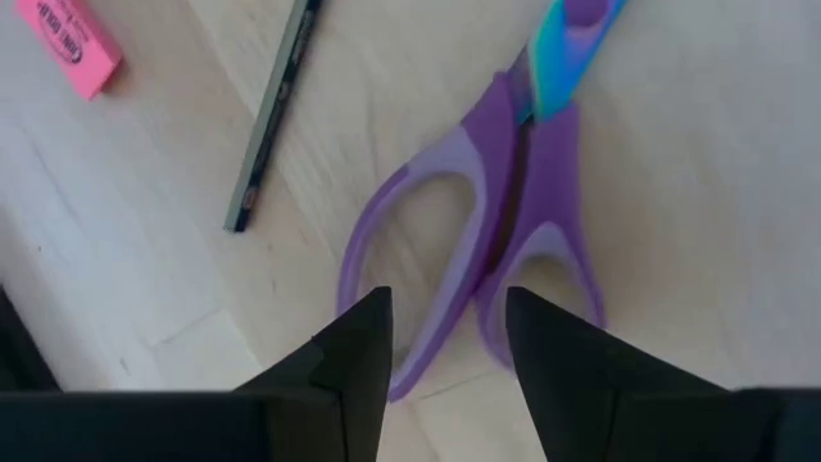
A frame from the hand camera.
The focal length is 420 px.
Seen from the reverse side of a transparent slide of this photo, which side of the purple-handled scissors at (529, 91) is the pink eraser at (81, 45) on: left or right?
right

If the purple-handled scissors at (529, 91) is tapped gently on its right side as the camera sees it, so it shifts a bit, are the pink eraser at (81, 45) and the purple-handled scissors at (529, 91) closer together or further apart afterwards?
closer together

